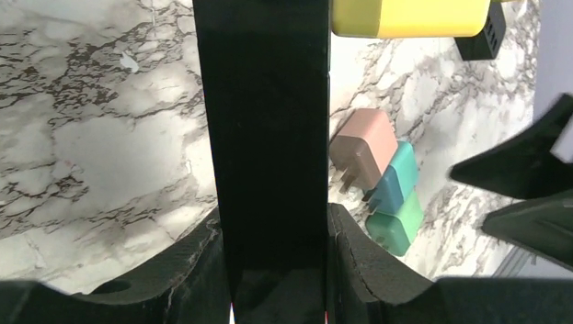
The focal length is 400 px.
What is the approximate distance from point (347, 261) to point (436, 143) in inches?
13.53

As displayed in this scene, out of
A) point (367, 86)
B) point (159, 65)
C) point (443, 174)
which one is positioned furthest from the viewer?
point (443, 174)

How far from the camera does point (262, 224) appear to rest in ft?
0.37

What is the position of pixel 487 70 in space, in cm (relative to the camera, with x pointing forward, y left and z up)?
(46.7, -24.1, 11.1)

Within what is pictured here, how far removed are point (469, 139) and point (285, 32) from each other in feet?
1.41

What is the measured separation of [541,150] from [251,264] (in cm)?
31.6

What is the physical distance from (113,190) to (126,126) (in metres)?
0.03

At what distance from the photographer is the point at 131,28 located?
0.17 meters

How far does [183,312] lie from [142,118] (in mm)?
132

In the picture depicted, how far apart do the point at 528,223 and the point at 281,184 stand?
9.14 inches

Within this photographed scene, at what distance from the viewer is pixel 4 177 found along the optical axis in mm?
151

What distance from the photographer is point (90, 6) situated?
6.38 inches

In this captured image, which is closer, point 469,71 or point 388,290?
point 388,290

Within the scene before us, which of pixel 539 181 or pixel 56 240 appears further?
pixel 539 181

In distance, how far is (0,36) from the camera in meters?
0.14

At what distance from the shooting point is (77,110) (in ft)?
0.54

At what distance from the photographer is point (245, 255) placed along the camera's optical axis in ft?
0.38

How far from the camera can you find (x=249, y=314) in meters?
0.13

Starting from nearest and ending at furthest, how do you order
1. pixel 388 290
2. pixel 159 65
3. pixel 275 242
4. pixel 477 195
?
1. pixel 388 290
2. pixel 275 242
3. pixel 159 65
4. pixel 477 195

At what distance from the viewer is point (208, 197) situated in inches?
8.53

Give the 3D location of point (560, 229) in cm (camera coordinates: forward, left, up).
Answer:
(25.9, -18.5, -4.5)

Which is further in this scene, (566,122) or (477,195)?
(477,195)

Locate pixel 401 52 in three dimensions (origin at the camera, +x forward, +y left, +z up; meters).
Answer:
(0.329, -0.096, 0.092)
